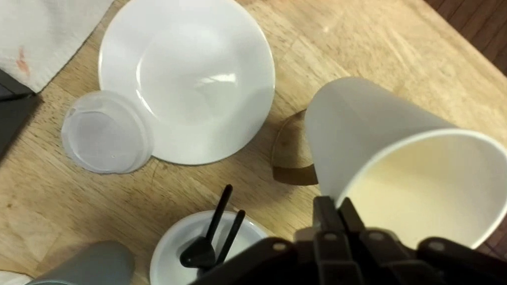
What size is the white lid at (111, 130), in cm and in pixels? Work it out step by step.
Real span ≈ 8.1 cm
Opposite edges: (85, 168), (130, 103)
Span in the image = √((130 - 85)² + (168 - 103)²) = 79 px
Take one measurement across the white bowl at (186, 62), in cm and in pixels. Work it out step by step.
Real span ≈ 17.3 cm
Opposite edges: (99, 81), (274, 81)
Span in the image = 274 - 99 = 175 px
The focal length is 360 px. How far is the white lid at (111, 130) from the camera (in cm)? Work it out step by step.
Distance = focal length × real span / span in the image = 360 × 8.1 / 79 = 36.9 cm
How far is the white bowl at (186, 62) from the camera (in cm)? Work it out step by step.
Distance = focal length × real span / span in the image = 360 × 17.3 / 175 = 35.6 cm
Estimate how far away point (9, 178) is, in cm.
38.9
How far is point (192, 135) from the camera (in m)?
0.382
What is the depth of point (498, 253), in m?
1.509
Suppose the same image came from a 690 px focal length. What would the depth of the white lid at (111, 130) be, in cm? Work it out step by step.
Distance = focal length × real span / span in the image = 690 × 8.1 / 79 = 70.7 cm
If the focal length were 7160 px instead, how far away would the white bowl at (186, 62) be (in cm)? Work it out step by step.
Distance = focal length × real span / span in the image = 7160 × 17.3 / 175 = 707.8 cm
